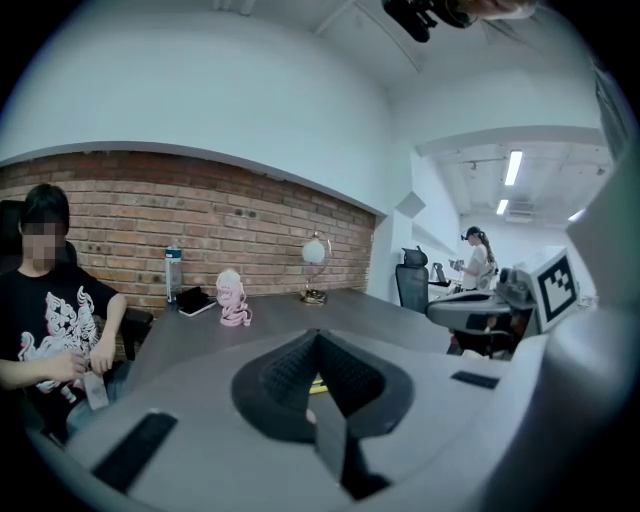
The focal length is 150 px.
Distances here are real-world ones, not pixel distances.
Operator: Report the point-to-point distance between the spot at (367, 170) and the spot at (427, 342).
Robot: 114.2 cm.
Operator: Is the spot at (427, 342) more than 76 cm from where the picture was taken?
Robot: No.
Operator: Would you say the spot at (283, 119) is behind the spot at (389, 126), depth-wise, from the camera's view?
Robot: No.
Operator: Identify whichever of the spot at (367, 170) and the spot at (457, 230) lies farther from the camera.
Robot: The spot at (457, 230).
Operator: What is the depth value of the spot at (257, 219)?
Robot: 76.0 cm.
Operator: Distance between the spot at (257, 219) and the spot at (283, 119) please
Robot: 56.2 cm.
